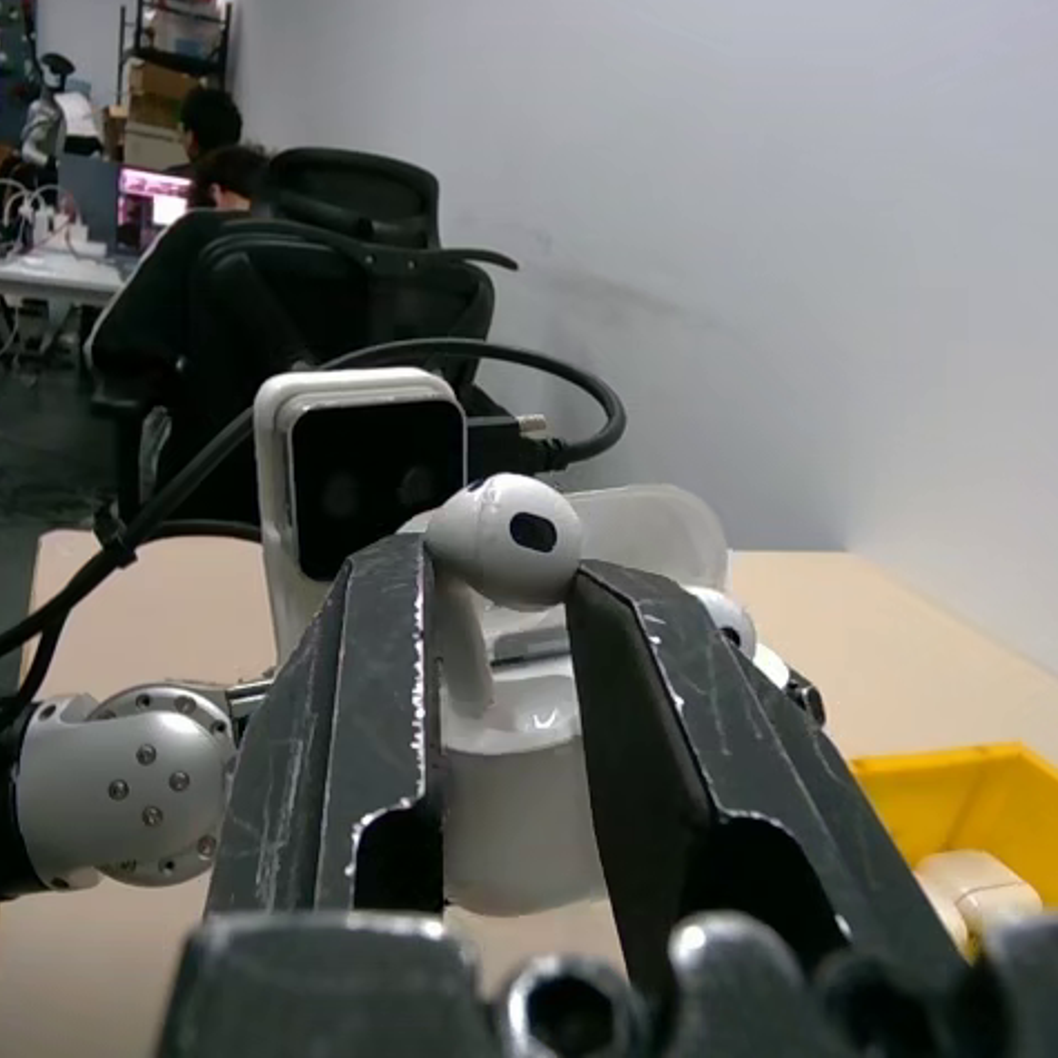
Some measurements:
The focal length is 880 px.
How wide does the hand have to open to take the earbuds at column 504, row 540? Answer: Something like 1.7cm.
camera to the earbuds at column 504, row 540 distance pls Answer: Depth: 9.6cm.
